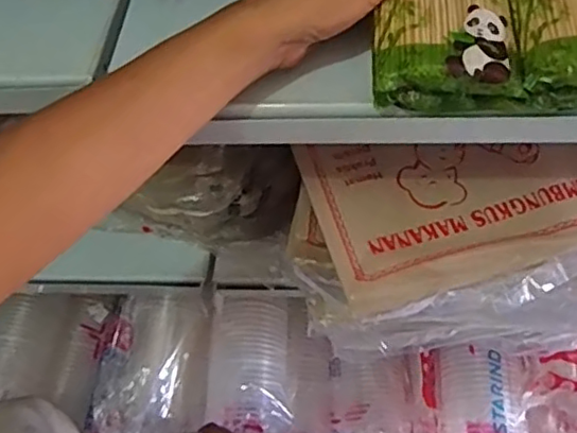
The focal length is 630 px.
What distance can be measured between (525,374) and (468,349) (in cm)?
6.6

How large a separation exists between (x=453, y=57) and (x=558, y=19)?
70 millimetres

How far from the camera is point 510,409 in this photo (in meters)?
0.67

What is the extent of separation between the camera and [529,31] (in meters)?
0.37

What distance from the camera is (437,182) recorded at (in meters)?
0.53

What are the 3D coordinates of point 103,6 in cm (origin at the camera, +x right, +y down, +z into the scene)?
(-13.5, -15.5, 47.9)

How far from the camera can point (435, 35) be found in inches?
14.77

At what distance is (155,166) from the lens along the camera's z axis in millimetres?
381

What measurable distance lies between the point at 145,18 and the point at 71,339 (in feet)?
1.93

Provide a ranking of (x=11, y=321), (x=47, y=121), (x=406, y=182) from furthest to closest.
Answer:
(x=11, y=321) > (x=406, y=182) > (x=47, y=121)

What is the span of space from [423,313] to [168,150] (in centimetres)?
22.4

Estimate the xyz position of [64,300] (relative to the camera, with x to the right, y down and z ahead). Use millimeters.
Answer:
(-301, 114, 895)

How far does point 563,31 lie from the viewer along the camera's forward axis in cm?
36.3

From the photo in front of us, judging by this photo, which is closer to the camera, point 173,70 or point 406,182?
point 173,70

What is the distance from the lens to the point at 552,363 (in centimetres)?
66.8

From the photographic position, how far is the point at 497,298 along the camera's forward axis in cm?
46.9

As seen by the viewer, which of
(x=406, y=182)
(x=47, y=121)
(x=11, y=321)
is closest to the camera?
(x=47, y=121)

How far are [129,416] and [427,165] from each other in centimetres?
43.2

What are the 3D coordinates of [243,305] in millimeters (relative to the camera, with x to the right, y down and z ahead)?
(-51, 105, 762)

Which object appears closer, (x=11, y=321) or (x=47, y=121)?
(x=47, y=121)

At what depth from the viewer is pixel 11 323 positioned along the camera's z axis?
89.7 centimetres

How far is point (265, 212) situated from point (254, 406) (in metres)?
0.22
